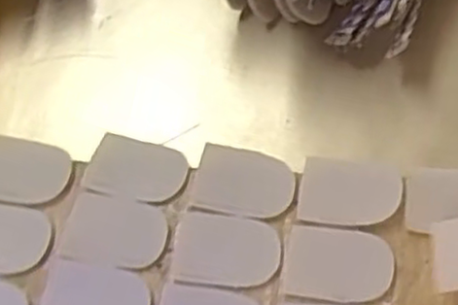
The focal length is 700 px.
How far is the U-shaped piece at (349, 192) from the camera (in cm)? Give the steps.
Edges: (298, 188), (401, 199)
Real span ≈ 4.8 cm
Span in pixels = sqrt((401 - 298)^2 + (199 - 188)^2) = 104 px
Depth = focal length * real span / span in pixels = 700 * 4.8 / 104 = 32.3 cm
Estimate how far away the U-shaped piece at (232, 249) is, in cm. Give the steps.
Edges: (173, 243), (281, 256)
Real span ≈ 4.9 cm
Span in pixels = sqrt((281 - 173)^2 + (256 - 243)^2) = 109 px
Depth = focal length * real span / span in pixels = 700 * 4.9 / 109 = 31.5 cm
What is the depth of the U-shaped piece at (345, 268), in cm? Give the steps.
Edges: (283, 264), (394, 264)
Real span ≈ 4.9 cm
Span in pixels = 394 - 283 = 111 px
Depth = focal length * real span / span in pixels = 700 * 4.9 / 111 = 30.9 cm
